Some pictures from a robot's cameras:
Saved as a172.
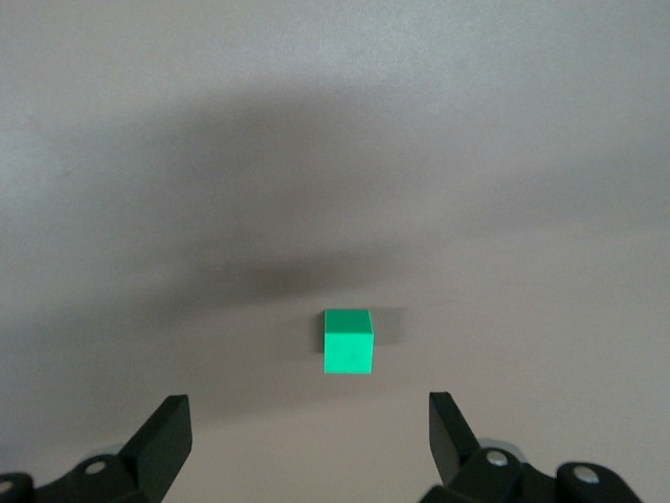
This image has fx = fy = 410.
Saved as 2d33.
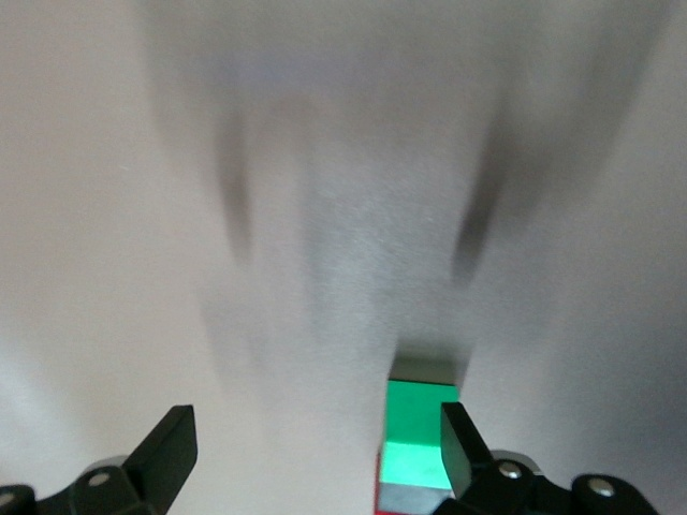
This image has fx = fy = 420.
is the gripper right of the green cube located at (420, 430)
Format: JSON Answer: {"value": false}
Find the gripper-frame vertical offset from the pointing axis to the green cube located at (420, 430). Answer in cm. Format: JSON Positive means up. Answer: {"up_cm": -2.0}
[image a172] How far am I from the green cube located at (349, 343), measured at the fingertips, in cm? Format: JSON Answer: {"value_cm": 13.1}
